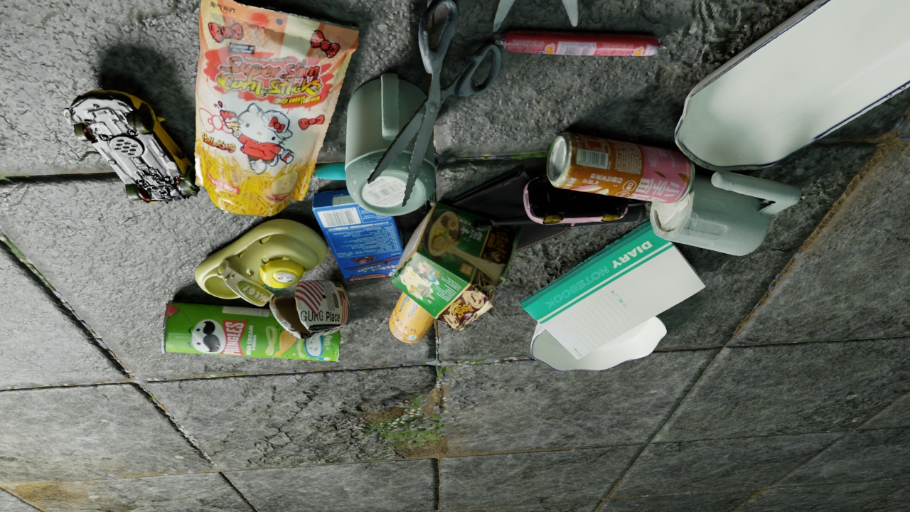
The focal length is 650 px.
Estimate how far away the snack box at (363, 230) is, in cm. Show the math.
Edges: (342, 189), (383, 278)
Physical size across the line of sight: about 11.7 cm
Apparent size = sqrt((383 - 342)^2 + (278 - 189)^2) = 98 px
Distance from the camera = focal length * physical size / apparent size = 650 * 11.7 / 98 = 77.6 cm
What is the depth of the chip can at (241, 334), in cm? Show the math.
Edges: (163, 326), (340, 339)
Physical size across the line of sight: about 24.6 cm
Apparent size = sqrt((340 - 163)^2 + (339 - 326)^2) = 177 px
Distance from the camera = focal length * physical size / apparent size = 650 * 24.6 / 177 = 90.3 cm
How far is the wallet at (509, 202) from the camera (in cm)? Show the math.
Edges: (485, 181), (530, 245)
Physical size across the line of sight: about 9.3 cm
Apparent size = sqrt((530 - 485)^2 + (245 - 181)^2) = 78 px
Distance from the camera = focal length * physical size / apparent size = 650 * 9.3 / 78 = 77.5 cm
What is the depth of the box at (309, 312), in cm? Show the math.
Edges: (269, 308), (348, 308)
Physical size across the line of sight: about 9.9 cm
Apparent size = 348 - 269 = 79 px
Distance from the camera = focal length * physical size / apparent size = 650 * 9.9 / 79 = 81.5 cm
